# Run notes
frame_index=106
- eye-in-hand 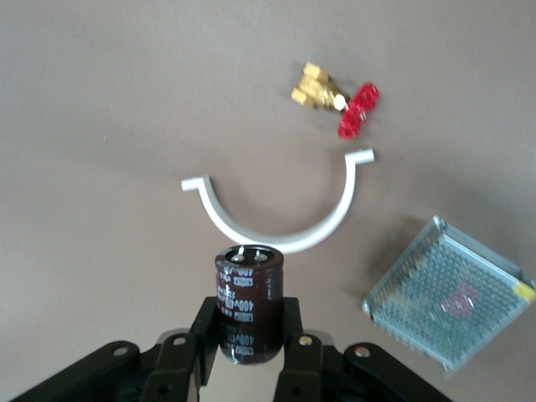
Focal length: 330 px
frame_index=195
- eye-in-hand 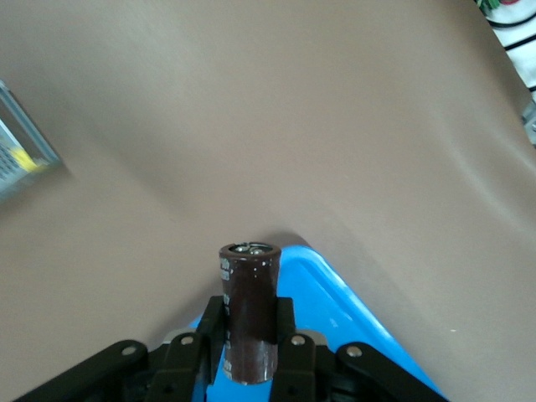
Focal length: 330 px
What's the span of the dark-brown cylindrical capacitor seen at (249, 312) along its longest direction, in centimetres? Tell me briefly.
Looks like 6.6 cm.
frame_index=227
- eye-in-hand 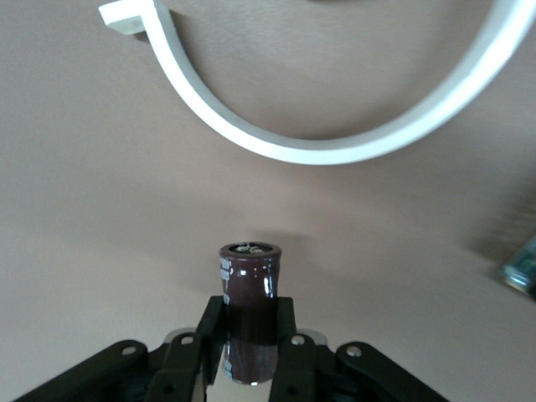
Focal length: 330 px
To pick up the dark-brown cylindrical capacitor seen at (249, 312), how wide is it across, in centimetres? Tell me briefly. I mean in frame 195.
2.2 cm wide.
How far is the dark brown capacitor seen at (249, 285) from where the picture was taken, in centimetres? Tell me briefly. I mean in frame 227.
Its depth is about 14.3 cm.
